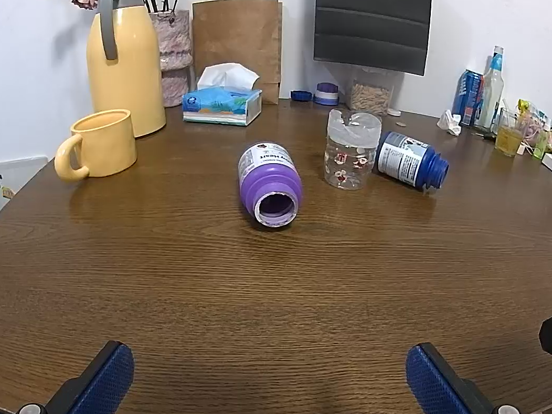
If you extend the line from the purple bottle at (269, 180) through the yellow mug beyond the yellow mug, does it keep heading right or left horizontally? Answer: Left
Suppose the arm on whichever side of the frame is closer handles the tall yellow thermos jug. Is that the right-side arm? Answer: No
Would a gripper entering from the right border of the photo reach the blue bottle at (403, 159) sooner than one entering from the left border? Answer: Yes
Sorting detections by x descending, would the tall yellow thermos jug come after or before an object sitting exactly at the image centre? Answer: After
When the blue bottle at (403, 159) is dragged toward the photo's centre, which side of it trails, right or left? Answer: Right
